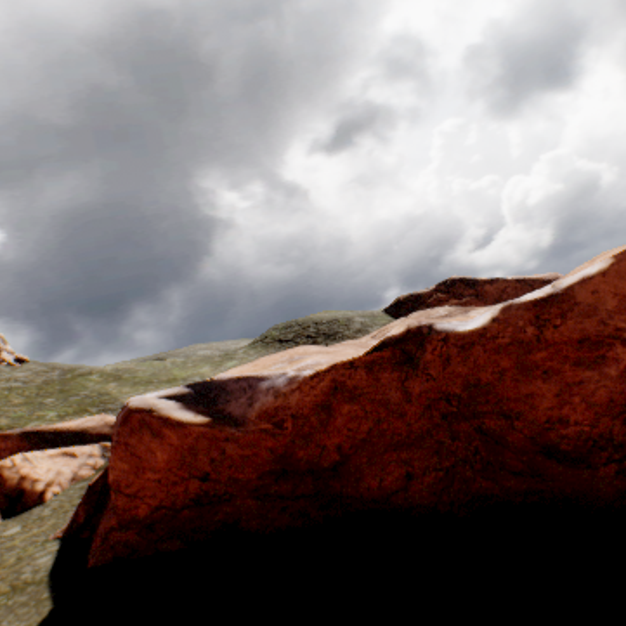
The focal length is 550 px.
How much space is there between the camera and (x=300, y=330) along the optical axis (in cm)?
6639

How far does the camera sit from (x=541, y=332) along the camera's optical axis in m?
15.4

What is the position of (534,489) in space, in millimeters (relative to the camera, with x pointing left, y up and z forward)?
(-7207, -5646, 18025)

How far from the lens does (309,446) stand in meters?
19.3

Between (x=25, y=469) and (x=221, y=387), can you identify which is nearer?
(x=221, y=387)

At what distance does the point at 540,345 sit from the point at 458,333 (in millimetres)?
2408

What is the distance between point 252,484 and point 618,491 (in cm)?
1198

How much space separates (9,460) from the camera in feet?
106

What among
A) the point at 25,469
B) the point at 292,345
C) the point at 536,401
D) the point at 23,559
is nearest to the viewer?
the point at 536,401

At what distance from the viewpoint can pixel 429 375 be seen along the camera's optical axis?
1754 centimetres

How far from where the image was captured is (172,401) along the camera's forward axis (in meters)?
21.6

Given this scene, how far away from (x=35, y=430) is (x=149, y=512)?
18593mm

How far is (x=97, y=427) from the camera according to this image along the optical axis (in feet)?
126

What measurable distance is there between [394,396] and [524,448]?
4372 mm

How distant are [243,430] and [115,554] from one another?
709 centimetres

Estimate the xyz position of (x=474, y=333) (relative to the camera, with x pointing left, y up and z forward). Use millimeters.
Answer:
(-4839, -610, 16291)

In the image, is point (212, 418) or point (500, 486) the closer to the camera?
point (500, 486)

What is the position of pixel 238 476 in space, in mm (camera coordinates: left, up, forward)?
(2359, -5398, 20616)

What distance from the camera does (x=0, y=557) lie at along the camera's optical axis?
25538 mm

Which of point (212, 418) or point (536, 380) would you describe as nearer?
point (536, 380)

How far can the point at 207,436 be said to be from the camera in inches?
795

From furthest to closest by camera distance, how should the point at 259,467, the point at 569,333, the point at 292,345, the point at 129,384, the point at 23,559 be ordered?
the point at 292,345
the point at 129,384
the point at 23,559
the point at 259,467
the point at 569,333

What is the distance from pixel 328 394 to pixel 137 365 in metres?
54.5
